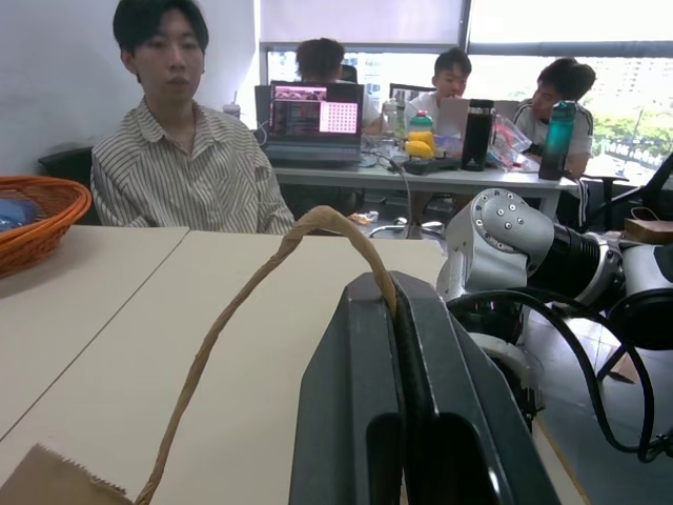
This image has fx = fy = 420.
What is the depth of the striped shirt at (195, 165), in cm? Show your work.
Real span ≈ 41.9 cm
Endpoints: (92, 160), (272, 170)
Span in pixels = sqrt((272 - 92)^2 + (170 - 160)^2) = 180 px
Depth = focal length * real span / span in pixels = 420 * 41.9 / 180 = 97.8 cm
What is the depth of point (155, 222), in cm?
91.2
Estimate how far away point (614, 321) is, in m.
0.333
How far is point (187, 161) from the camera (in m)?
0.947
